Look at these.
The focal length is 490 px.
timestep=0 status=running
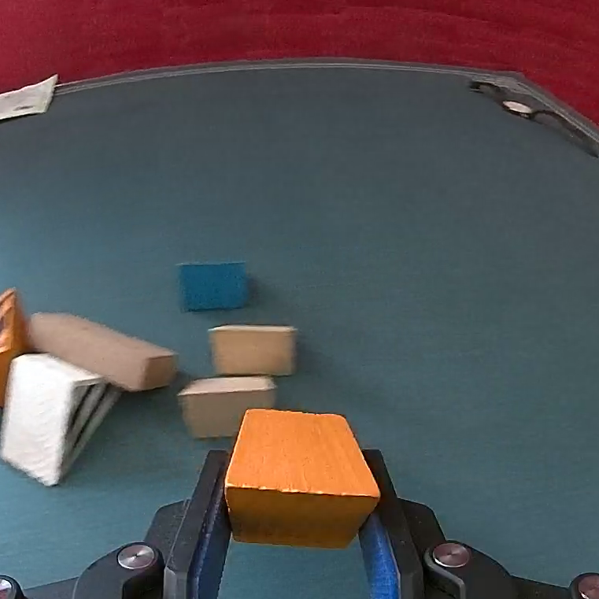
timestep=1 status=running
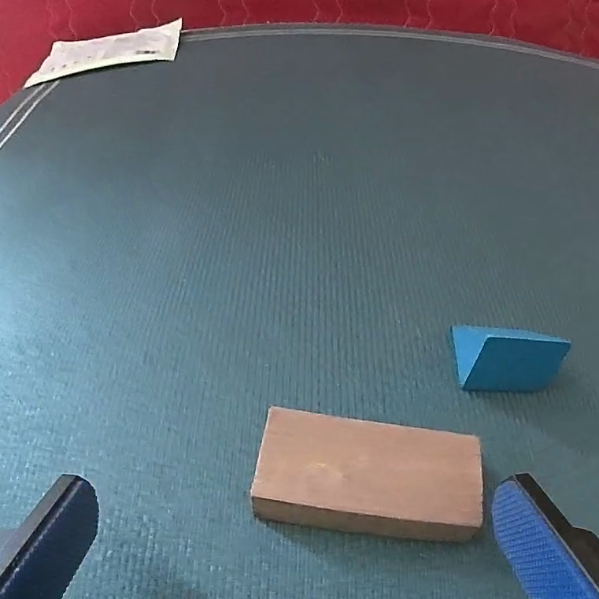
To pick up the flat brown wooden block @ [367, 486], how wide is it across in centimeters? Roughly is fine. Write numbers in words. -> three centimetres
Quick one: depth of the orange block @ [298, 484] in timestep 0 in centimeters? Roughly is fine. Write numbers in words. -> nine centimetres
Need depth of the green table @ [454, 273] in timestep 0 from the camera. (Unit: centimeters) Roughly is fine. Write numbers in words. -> twenty-four centimetres
